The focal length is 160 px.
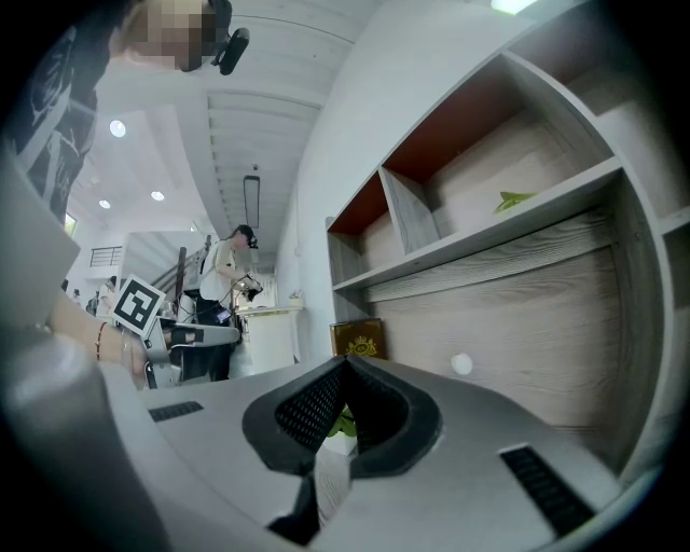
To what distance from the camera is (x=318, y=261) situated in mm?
1067

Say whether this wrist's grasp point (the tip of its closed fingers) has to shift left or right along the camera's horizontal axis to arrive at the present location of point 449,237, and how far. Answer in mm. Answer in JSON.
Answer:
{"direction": "right", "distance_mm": 140}

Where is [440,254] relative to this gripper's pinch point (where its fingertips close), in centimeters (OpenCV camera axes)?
(15.6, -8.6, 13.0)

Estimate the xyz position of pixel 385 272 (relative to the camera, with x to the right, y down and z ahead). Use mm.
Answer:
(77, -7, 317)

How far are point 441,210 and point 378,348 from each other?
415 mm

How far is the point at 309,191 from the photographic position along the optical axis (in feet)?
4.25

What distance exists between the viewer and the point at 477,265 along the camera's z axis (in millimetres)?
245

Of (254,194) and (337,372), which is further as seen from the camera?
(254,194)

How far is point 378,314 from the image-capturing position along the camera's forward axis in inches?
20.39

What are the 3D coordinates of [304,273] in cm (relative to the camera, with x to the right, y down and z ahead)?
(-36.8, -2.1, 139.3)

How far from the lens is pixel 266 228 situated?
10.353ft

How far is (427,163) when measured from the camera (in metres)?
0.29

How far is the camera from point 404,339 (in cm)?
41.9

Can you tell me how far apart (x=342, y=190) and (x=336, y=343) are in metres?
0.69

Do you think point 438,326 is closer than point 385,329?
Yes

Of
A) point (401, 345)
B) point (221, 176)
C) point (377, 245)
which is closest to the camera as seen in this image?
point (401, 345)

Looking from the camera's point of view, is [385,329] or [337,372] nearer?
[337,372]

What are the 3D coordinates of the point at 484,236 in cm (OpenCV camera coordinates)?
(17.8, -5.1, 17.0)

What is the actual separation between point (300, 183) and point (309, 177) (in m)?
0.47

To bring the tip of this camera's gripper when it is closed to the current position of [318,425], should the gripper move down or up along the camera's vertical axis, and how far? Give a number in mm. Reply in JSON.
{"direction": "down", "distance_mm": 33}

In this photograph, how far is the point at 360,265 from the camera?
1.920 ft

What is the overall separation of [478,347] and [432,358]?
11.7cm

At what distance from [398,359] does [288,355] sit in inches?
31.12

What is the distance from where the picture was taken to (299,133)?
144.3 centimetres

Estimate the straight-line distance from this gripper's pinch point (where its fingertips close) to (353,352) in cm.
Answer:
37.5

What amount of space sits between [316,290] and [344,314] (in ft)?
2.08

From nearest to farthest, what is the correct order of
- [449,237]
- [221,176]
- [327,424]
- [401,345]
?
[327,424] → [449,237] → [401,345] → [221,176]
